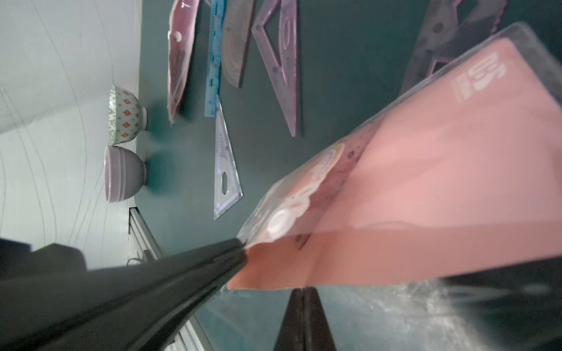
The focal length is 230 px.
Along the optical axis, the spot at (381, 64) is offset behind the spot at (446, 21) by 2.6 centimeters.
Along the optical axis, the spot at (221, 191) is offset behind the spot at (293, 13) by 10.6 centimeters.
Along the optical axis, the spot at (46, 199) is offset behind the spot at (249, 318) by 31.1 centimeters.
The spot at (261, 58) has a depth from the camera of 22.0 centimeters.
